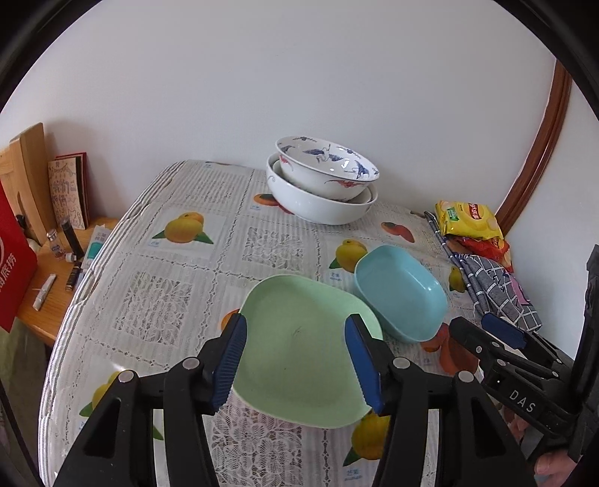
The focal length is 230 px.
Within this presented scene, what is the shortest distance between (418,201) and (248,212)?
45.5 cm

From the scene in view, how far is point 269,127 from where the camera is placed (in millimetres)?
414

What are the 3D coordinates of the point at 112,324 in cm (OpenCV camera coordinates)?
(-19.1, 6.6, 17.8)

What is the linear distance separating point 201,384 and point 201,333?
0.154m

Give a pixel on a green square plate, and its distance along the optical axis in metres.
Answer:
[300, 348], 0.217 metres

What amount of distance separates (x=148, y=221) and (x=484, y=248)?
721mm

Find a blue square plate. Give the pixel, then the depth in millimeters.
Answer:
(403, 292), 310 millimeters

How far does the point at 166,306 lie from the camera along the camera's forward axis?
21.3 cm

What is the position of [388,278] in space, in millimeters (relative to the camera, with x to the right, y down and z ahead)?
(136, 25, 321)

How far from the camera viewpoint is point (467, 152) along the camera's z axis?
436 mm

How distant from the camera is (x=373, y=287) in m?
0.302

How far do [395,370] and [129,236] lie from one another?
1.101 ft

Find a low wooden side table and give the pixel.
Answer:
(41, 296)

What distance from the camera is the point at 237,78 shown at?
0.337m

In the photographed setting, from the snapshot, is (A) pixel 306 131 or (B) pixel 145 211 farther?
(A) pixel 306 131

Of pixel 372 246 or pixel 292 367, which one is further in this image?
pixel 372 246

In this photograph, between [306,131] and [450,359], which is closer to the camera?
[450,359]

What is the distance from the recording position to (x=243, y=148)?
43.9cm

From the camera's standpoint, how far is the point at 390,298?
29.8 cm

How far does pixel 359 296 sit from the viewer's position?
0.261 metres
